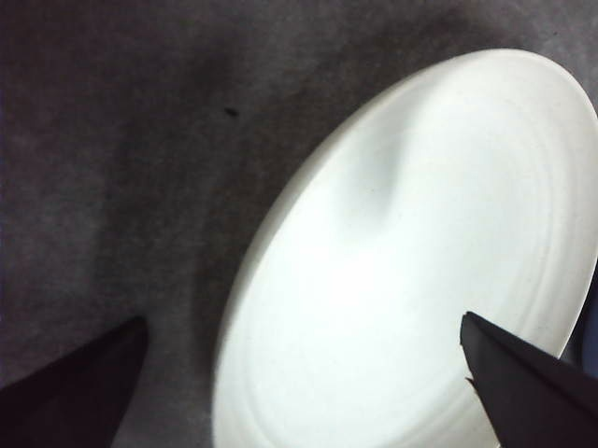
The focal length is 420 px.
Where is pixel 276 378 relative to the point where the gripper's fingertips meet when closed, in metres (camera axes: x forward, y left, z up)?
(0.025, 0.011, -0.024)

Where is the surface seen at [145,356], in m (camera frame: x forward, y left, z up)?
(0.123, 0.047, -0.038)

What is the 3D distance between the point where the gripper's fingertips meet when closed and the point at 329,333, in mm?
38

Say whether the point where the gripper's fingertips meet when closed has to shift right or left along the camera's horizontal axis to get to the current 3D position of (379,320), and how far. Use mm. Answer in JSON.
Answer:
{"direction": "right", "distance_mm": 29}

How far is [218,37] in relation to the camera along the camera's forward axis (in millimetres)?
112

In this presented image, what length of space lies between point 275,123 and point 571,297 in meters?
0.188

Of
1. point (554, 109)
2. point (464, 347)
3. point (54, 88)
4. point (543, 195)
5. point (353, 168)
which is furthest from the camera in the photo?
point (543, 195)

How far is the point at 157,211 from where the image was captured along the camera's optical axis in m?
0.117

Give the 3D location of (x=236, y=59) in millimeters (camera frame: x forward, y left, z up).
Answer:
(116, 19, 45)

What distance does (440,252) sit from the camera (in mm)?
185

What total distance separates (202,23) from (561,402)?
0.382 ft

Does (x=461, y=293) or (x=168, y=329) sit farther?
(x=461, y=293)

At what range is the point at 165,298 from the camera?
0.126 meters

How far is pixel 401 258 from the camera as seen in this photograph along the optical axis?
172 mm

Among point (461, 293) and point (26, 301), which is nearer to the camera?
point (26, 301)

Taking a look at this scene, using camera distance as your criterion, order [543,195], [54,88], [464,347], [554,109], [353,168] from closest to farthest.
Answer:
[54,88]
[464,347]
[353,168]
[554,109]
[543,195]

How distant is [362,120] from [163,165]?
0.177 feet

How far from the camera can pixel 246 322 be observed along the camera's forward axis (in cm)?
12.8

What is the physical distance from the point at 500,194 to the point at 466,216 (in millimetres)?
20

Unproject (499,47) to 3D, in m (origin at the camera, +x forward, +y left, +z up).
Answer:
(0.167, -0.076, 0.070)

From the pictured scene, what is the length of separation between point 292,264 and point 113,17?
8.3 cm

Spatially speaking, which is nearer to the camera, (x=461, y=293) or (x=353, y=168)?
(x=353, y=168)

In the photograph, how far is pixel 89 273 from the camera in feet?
0.369

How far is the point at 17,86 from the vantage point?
0.093 meters

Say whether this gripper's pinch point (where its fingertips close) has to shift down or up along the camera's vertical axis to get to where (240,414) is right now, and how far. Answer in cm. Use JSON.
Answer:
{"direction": "down", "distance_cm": 3.3}

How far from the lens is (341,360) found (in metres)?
0.167

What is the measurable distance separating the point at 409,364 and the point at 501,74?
129mm
